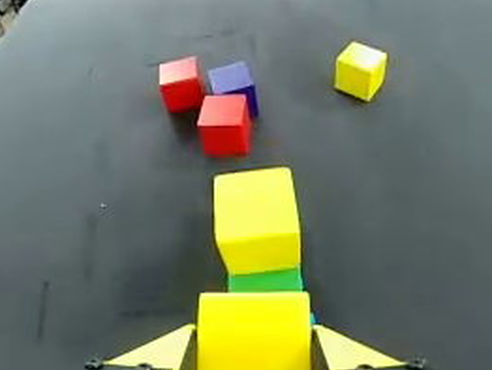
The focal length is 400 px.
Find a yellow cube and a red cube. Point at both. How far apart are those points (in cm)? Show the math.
Yellow cube: at (254, 333), depth ~ 9.6 cm
Red cube: at (224, 124), depth ~ 25.5 cm
Offset across the image ~ 7.8 cm
Depth offset = 25.5 - 9.6 = 15.9 cm
Straight-line distance = sqrt(offset across the image**2 + depth offset**2) = sqrt(7.8**2 + 15.9**2) = 17.7 cm
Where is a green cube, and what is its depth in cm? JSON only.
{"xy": [282, 280], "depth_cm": 15.7}
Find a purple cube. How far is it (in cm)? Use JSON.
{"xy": [228, 79], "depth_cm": 28.2}
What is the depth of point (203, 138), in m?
0.27
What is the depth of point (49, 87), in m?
0.36
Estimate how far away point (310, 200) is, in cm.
25.1
